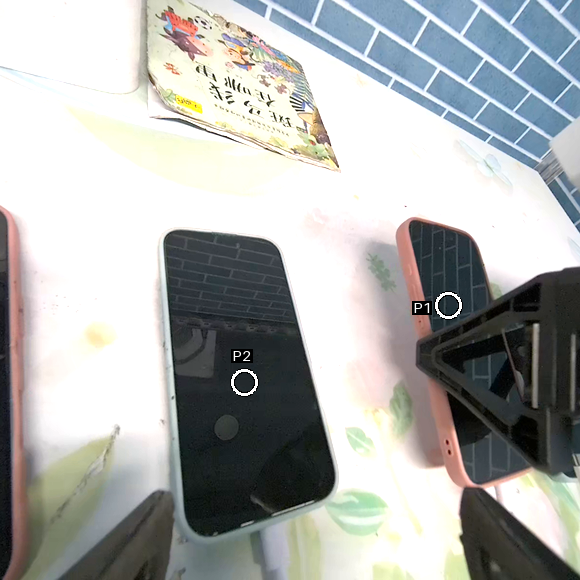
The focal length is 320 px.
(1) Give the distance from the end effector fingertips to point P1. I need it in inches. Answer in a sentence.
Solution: The gap between the jaw tips and point P1 is about 5.5 inches.
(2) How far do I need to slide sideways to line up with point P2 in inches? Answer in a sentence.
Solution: The horizontal offset in the image from the tool tip to point P2 is 1.4 inches to the left.
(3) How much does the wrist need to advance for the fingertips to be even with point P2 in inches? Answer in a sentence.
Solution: The along-axis distance from the fingertips to point P2 works out to 2.6 inches.
